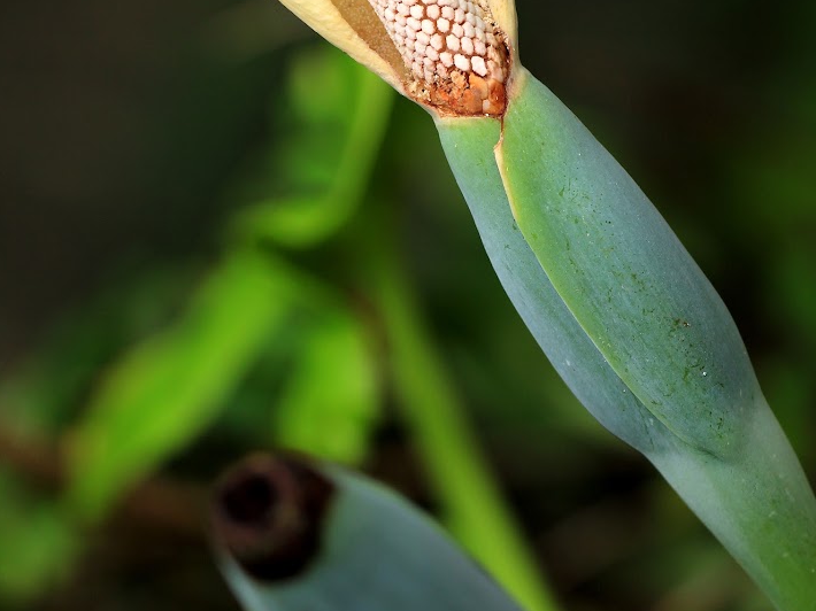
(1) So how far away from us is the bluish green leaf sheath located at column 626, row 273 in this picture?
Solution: 32.5 cm
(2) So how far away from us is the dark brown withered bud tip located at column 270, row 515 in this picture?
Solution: 32.6 cm
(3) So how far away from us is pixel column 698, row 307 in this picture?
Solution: 32.8 cm
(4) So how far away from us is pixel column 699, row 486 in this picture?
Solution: 33.7 cm
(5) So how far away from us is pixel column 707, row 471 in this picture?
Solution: 33.6 cm
